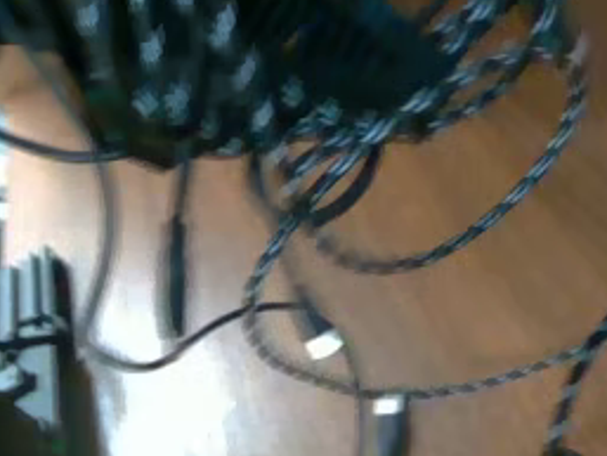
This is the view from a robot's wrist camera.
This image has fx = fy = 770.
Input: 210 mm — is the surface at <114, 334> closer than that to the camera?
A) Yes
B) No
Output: B
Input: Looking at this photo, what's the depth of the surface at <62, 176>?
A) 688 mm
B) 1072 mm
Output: A
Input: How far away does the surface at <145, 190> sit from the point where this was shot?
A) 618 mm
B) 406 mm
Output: A
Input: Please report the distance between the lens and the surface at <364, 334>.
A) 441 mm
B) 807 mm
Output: A
